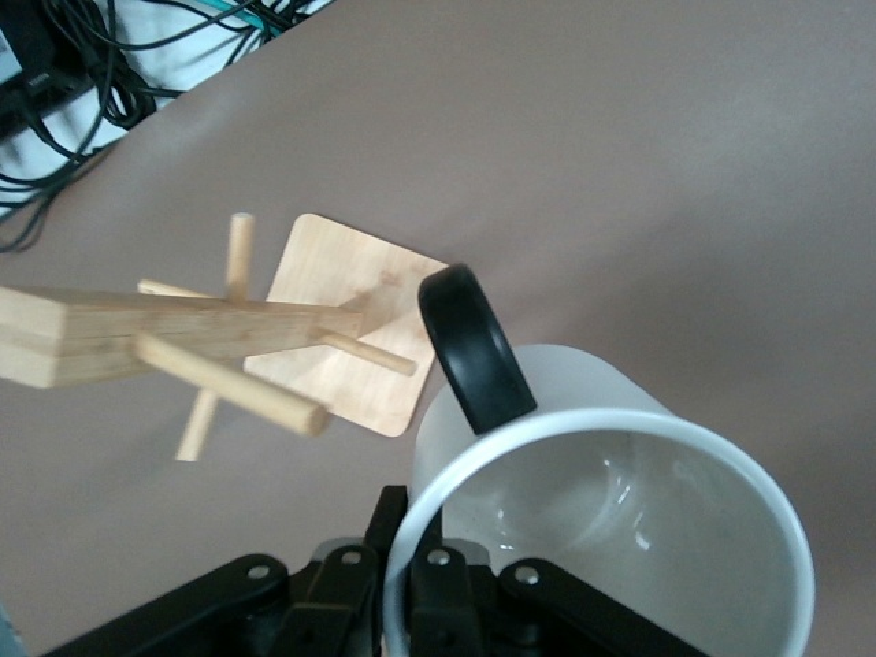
the black handle tip-to-tip length	37 mm
width of the black handle in scene	15 mm
